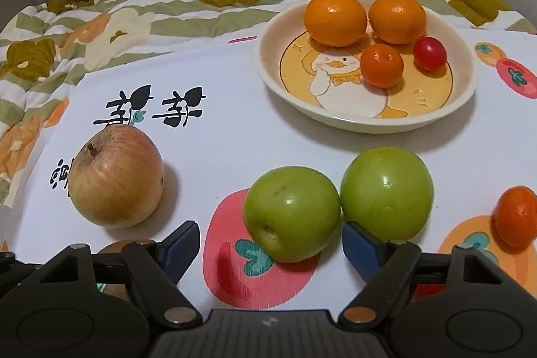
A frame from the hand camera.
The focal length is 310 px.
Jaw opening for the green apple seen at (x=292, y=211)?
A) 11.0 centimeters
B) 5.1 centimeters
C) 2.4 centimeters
B)

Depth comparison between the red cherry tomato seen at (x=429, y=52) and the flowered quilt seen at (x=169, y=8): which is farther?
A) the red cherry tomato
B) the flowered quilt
B)

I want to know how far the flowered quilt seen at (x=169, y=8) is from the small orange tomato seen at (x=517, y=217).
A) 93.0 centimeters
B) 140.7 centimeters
A)

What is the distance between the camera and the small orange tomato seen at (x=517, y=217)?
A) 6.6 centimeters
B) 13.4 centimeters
B)

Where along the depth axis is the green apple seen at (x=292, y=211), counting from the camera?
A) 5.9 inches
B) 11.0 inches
A)

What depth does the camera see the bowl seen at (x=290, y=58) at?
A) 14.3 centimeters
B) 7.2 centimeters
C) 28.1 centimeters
C)

